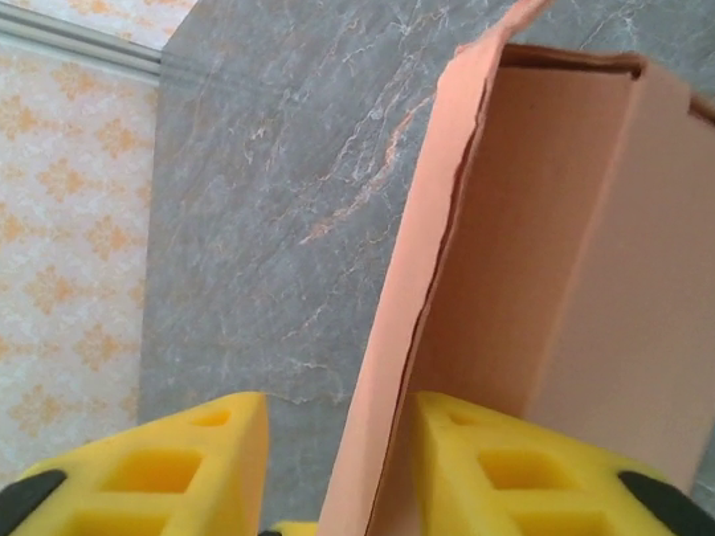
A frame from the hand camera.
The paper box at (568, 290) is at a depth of 3.5 inches.
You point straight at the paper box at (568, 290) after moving 1.5 inches right and 0.9 inches up.
